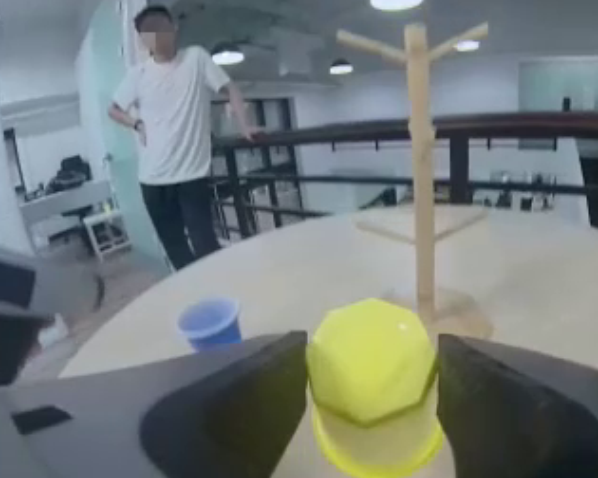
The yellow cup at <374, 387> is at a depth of ten centimetres.
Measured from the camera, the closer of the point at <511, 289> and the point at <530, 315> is the point at <530, 315>.
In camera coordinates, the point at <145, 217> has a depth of two hundred forty-two centimetres.
